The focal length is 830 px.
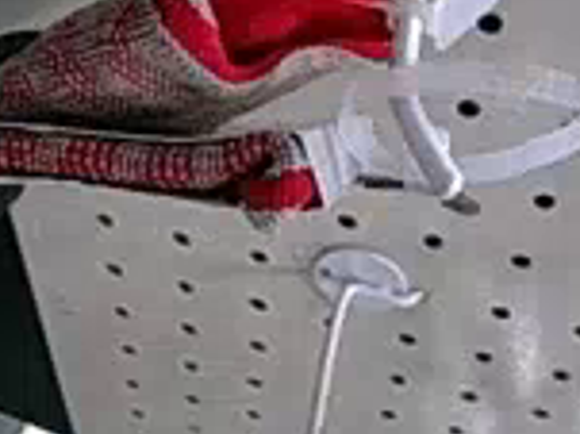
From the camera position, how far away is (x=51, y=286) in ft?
1.176

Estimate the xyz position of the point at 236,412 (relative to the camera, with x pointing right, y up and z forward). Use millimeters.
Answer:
(-24, -91, 400)

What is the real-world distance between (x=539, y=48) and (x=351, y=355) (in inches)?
6.59

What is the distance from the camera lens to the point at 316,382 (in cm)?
35.9

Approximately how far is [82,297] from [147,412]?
91 mm

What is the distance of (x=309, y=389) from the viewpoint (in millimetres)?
367

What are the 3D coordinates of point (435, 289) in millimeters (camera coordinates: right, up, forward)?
(52, -25, 293)

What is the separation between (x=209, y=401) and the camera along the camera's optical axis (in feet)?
1.305

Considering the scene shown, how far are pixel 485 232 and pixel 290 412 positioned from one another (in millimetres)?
160

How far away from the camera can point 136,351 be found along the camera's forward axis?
381 millimetres

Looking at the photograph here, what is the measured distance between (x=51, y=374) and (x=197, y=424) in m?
0.289

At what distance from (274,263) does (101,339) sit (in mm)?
115

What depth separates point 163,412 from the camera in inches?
16.50

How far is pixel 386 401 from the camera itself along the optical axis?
358mm

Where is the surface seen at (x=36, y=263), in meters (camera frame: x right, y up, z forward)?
(-0.102, -0.018, 0.349)

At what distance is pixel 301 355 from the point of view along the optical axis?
348mm

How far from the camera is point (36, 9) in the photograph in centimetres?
24.6
